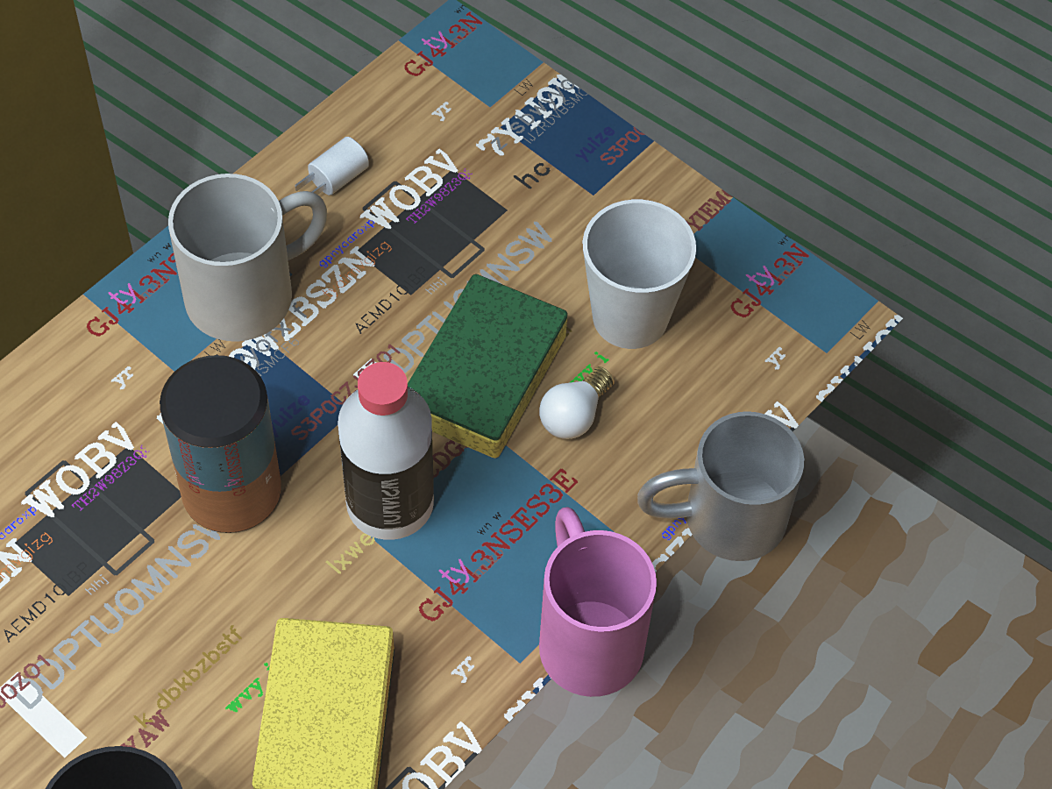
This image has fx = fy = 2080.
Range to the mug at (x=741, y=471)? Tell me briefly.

1.39 m, roughly.

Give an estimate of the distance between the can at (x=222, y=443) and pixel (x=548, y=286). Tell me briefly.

0.31 m

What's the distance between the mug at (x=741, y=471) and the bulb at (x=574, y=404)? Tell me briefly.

Estimated: 0.12 m.

